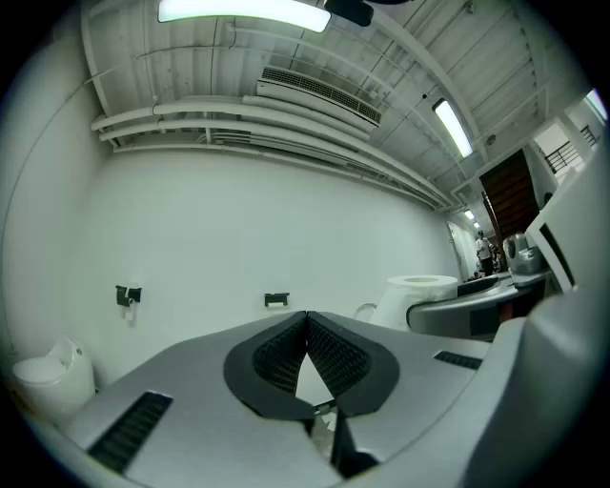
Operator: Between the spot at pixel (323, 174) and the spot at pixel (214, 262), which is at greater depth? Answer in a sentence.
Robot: It's the spot at pixel (323, 174).
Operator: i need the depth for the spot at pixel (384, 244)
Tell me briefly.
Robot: 1.74 meters, roughly.
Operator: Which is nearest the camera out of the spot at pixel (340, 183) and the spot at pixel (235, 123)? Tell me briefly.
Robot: The spot at pixel (235, 123), by the look of it.
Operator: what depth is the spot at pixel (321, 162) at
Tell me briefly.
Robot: 1.73 meters or so.
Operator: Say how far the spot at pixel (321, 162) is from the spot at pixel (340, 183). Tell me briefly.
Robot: About 0.37 meters apart.
